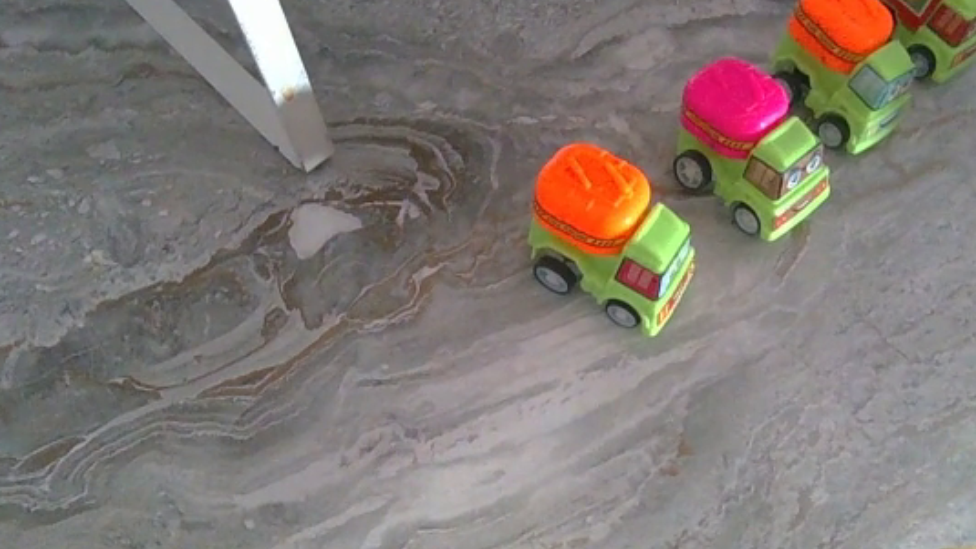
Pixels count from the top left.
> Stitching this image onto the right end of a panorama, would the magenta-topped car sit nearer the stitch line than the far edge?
no
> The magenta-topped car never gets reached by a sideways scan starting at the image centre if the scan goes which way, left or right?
left
